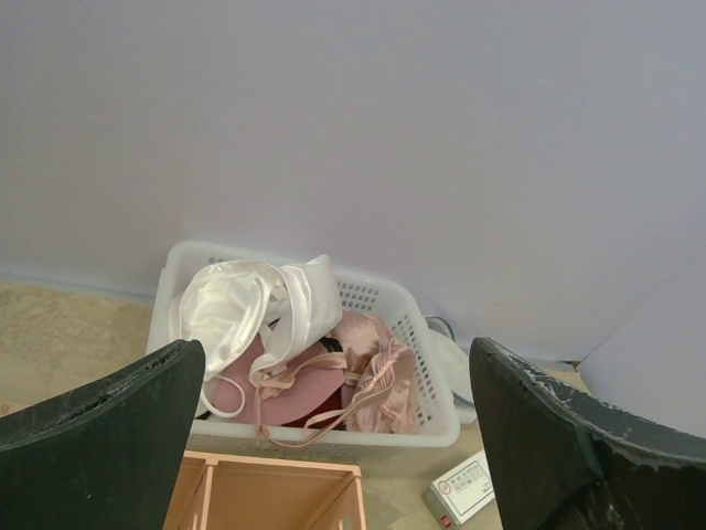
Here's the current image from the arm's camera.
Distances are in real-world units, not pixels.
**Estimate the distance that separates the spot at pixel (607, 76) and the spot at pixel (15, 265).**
74.4 cm

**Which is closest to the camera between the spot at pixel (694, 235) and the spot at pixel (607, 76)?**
The spot at pixel (607, 76)

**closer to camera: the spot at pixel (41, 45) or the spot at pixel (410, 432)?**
The spot at pixel (41, 45)

